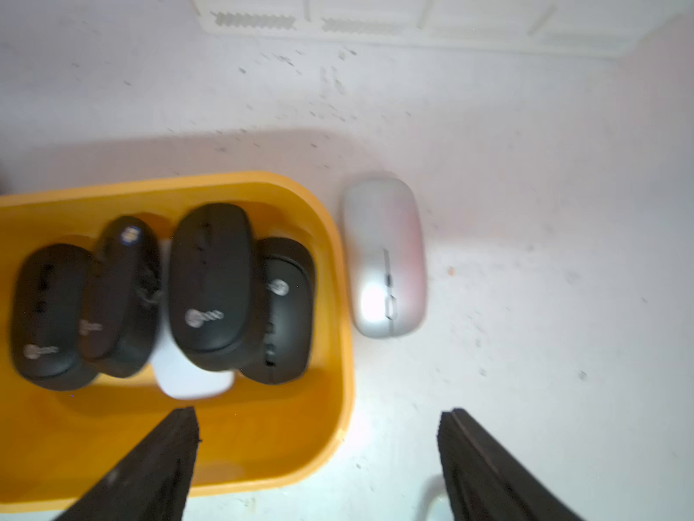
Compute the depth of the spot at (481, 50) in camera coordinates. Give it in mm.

241 millimeters

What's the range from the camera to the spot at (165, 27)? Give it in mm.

221 millimeters

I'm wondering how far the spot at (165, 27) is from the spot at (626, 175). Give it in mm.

385 millimeters

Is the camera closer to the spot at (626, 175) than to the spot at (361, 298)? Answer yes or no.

No

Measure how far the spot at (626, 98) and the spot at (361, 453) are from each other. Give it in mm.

337 millimeters

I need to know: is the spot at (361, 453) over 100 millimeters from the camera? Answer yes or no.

Yes

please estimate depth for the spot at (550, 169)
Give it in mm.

245 millimeters

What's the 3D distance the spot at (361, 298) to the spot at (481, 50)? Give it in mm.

208 millimeters

